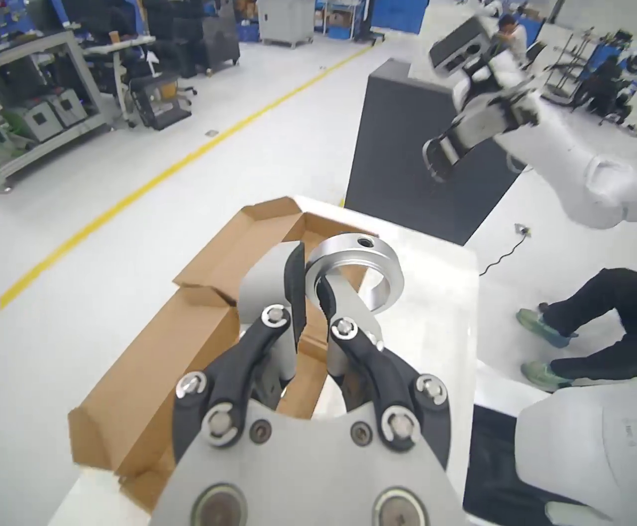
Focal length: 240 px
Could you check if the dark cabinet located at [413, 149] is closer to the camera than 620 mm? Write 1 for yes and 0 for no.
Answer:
0
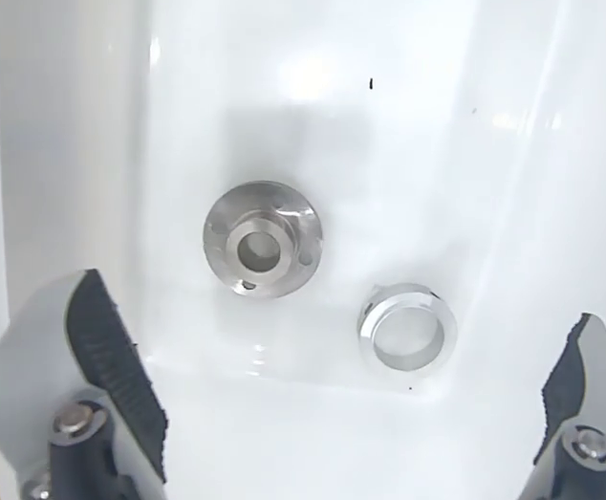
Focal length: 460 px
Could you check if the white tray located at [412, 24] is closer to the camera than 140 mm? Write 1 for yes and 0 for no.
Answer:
0
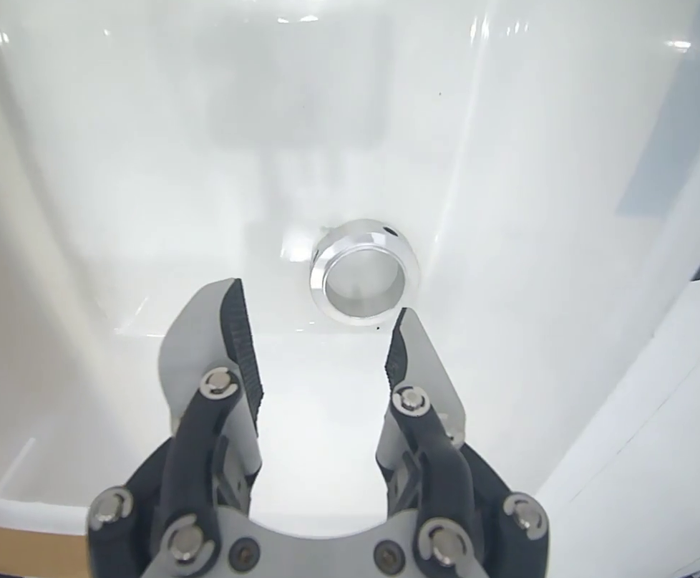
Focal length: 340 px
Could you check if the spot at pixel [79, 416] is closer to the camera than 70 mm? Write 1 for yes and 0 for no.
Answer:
0
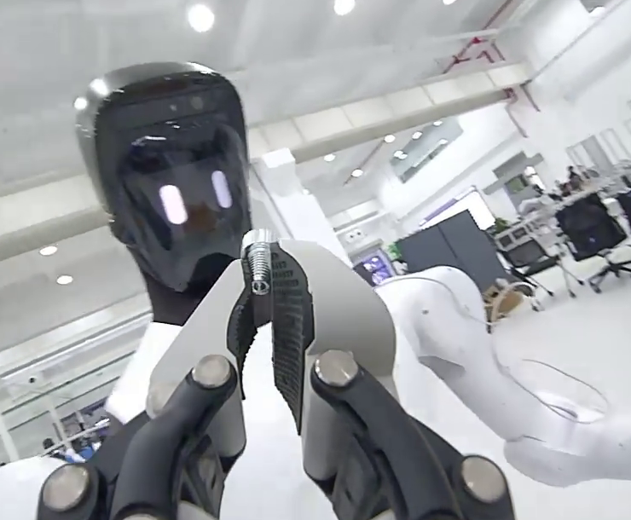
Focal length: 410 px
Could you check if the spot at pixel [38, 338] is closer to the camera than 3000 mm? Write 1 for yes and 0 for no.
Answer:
0
